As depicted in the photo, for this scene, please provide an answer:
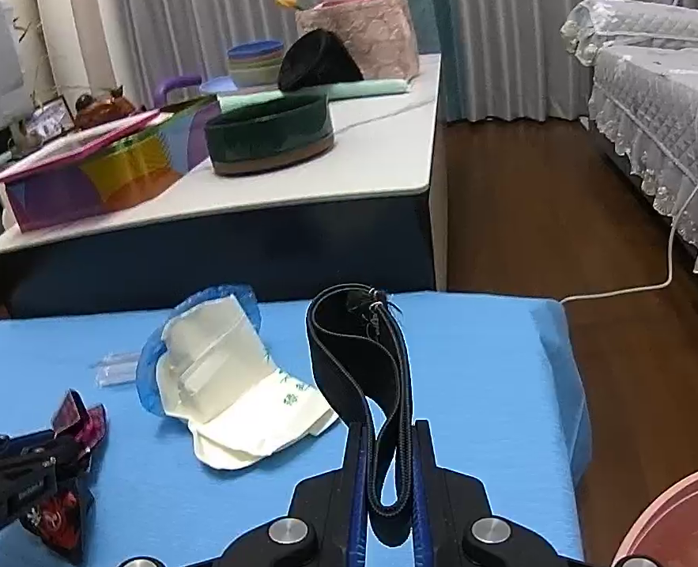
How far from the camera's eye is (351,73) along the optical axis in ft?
2.58

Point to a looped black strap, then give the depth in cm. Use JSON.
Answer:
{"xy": [355, 348], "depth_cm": 13.4}

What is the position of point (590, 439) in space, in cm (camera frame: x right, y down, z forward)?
(27.3, 17.4, 48.3)

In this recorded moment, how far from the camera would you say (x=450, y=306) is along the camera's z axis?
409 millimetres

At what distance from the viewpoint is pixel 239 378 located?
0.35m

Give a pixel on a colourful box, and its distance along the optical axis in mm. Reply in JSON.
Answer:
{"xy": [110, 175], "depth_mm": 474}

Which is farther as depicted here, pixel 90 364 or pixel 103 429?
pixel 90 364

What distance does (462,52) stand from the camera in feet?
6.37

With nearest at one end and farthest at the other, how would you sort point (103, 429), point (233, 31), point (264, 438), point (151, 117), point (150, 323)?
point (264, 438)
point (103, 429)
point (150, 323)
point (151, 117)
point (233, 31)

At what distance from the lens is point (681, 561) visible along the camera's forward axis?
0.890ft

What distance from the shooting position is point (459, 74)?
2.00 m

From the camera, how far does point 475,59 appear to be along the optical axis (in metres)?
1.96

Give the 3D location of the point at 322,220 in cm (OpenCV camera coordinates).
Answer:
(-2.3, -5.5, 41.8)

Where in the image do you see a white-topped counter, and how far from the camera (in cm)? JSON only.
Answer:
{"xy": [388, 151], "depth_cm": 49.1}

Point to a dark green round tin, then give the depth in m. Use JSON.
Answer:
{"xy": [269, 134], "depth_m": 0.473}

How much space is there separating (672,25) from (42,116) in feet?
7.84

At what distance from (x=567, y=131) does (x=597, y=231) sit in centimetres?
95.2

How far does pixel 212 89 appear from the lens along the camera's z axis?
0.93 m

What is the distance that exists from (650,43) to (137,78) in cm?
222.3

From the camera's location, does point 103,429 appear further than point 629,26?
No

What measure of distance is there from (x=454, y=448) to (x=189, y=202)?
34.3cm
